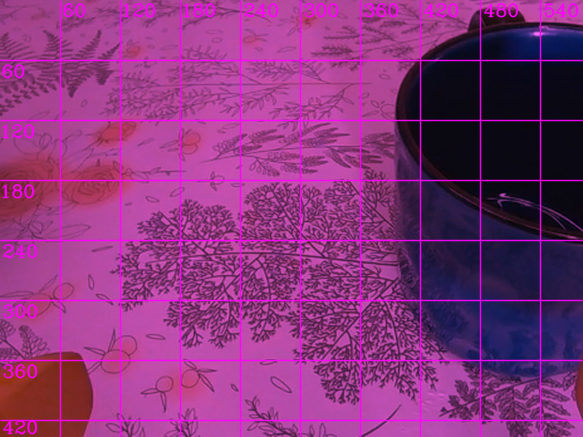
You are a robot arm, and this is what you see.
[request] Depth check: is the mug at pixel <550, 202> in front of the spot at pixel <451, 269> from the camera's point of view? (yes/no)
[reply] no
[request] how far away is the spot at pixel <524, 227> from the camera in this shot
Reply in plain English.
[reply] Looks like 10.2 cm.
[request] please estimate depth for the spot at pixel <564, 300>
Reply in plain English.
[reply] Close to 11.7 cm.
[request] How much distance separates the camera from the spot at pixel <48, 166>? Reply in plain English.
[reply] It's 26.5 cm away.
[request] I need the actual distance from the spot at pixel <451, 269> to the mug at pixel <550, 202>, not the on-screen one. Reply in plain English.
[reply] Straight line: 9.0 cm.
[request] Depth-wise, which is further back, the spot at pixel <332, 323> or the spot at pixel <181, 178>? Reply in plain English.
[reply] The more distant is the spot at pixel <181, 178>.
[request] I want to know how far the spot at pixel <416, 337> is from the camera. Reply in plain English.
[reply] Approximately 18.0 cm.
